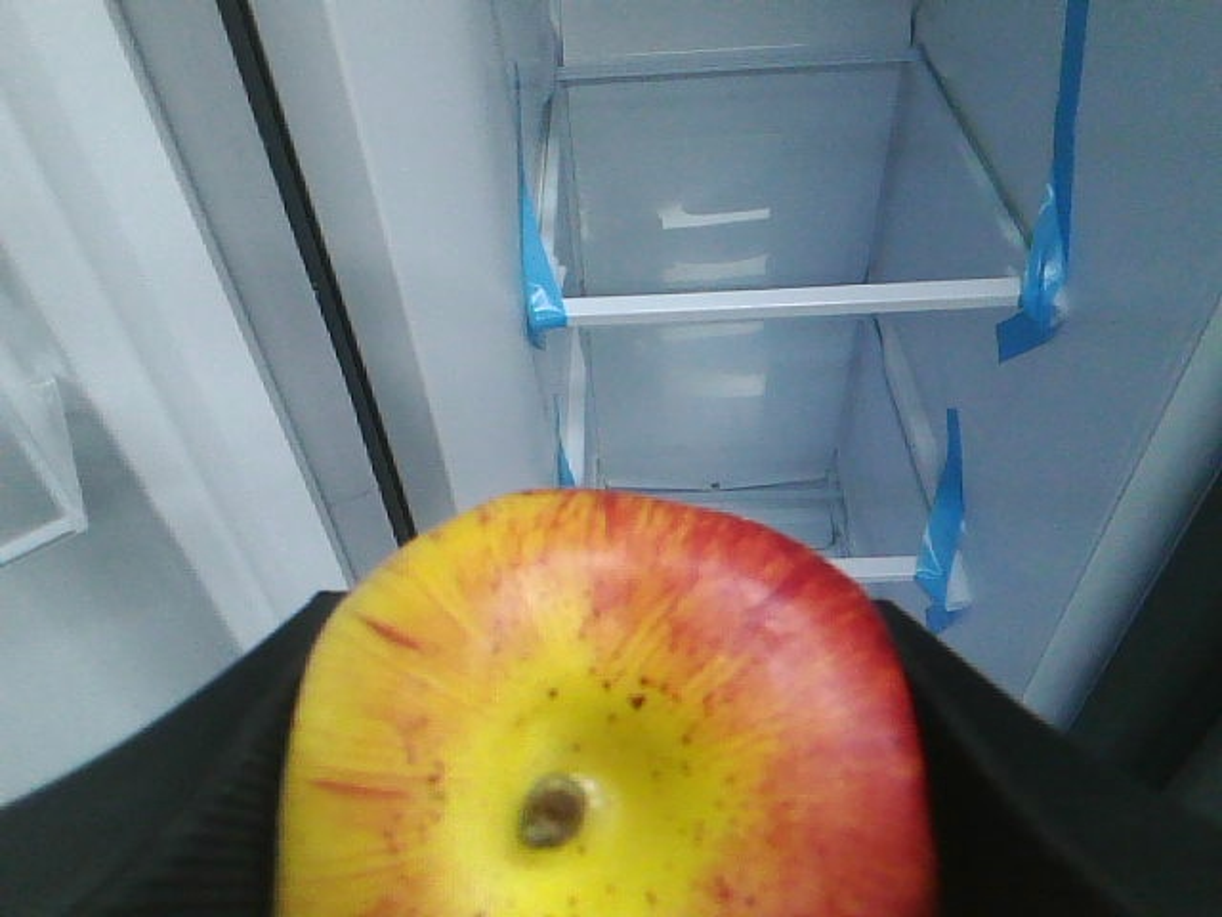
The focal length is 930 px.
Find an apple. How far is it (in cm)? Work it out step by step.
Location: (596, 702)
Endpoints: (298, 703), (909, 703)
Span in the image = 909 − 298 = 611 px
Actual span ≈ 5.8 cm
Distance from the camera = focal length × actual span / span in the image = 930 × 5.8 / 611 = 8.8 cm
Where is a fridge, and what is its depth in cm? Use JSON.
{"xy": [363, 268], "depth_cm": 27.2}
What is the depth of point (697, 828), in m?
0.08
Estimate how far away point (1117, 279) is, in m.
0.42
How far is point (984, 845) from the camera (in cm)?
7.9
